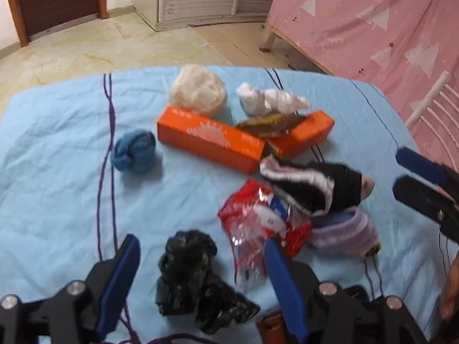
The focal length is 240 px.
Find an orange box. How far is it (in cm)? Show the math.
Position in the image: (196, 134)
Edge pixels: (203, 156), (216, 121)
Span in the image = sqrt((216 - 203)^2 + (156 - 121)^2) = 37 px
Physical span ≈ 3.2 cm
Depth = focal length * physical span / span in the image = 240 * 3.2 / 37 = 20.8 cm
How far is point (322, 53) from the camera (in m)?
1.267
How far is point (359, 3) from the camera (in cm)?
88.9
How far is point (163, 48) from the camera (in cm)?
158.5
